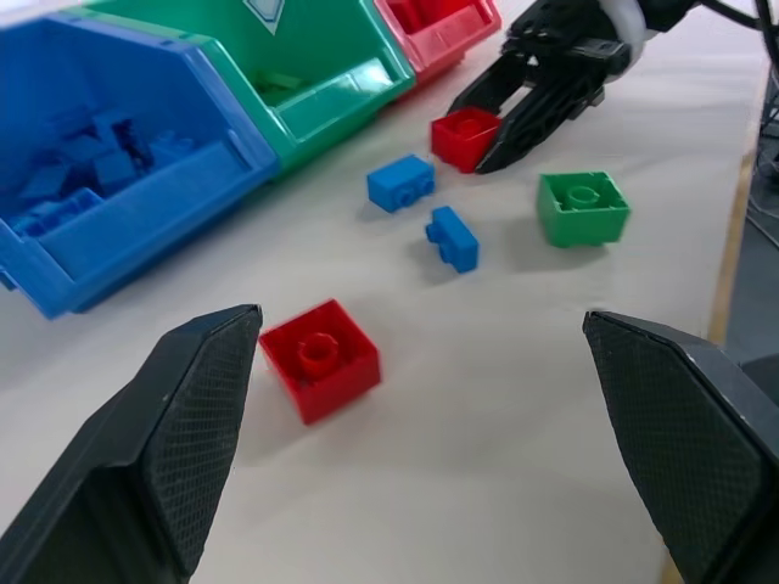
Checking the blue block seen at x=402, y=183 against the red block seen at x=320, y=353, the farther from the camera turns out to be the blue block.
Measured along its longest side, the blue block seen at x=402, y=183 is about 3.8 cm.
